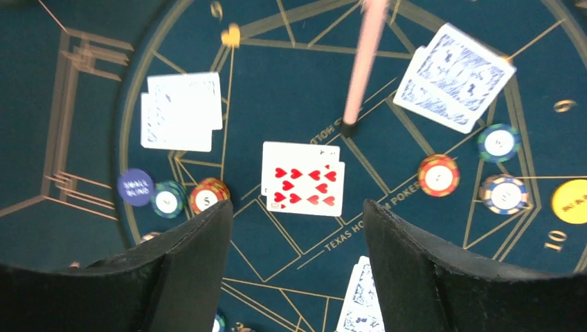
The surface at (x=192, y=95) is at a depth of 35.4 cm.
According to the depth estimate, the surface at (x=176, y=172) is 36.9 cm from the camera.
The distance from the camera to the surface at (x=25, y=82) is 38.2 cm.
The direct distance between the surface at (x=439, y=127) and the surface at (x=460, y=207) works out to 9.2 cm.
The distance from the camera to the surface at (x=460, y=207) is 33.4 cm.
